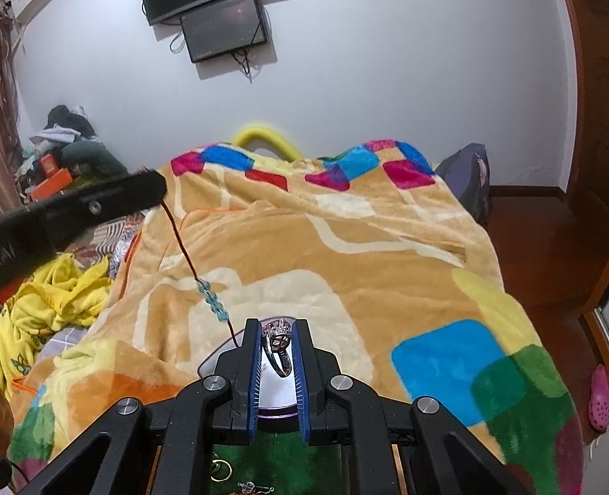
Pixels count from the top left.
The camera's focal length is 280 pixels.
The patterned orange blanket at column 326, row 254 is it farther from camera than the spot at pixel column 382, row 171? (yes/no)
no
What depth does the camera see the spot at pixel column 456, row 214 at?
~524 millimetres
how about the spot at pixel column 295, row 19, is it farther than 500 millimetres from the camera
(yes/no)
yes
So how far away from us is the spot at pixel column 435, row 353 in this picture?
~214 millimetres
